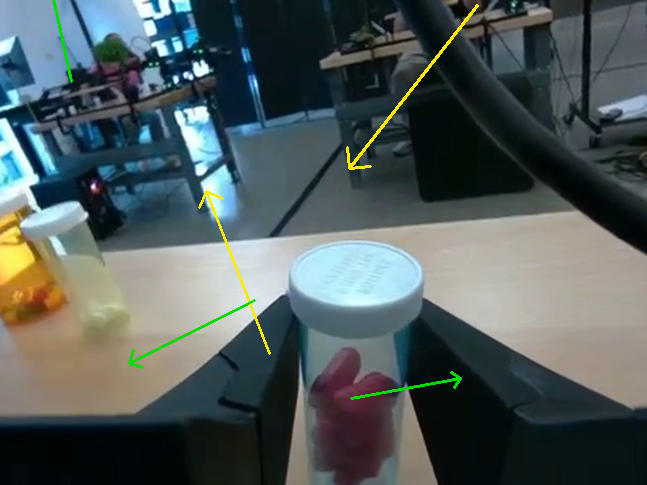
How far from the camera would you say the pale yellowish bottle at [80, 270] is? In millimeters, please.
The pale yellowish bottle at [80, 270] sits about 212 mm away.

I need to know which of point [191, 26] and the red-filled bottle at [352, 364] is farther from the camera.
Point [191, 26], it's more distant.

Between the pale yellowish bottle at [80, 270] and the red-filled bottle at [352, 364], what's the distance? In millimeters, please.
It comes to 171 mm.

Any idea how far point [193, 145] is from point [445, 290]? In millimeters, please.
I'd say 3819 mm.

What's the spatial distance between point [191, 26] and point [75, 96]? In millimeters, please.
1393 mm or so.

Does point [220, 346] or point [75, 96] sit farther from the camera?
point [75, 96]

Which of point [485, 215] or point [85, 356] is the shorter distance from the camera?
Point [85, 356] is nearer the lens.

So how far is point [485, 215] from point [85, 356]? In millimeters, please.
I'd say 2270 mm.

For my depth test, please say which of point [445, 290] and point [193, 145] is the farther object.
My answer is point [193, 145].

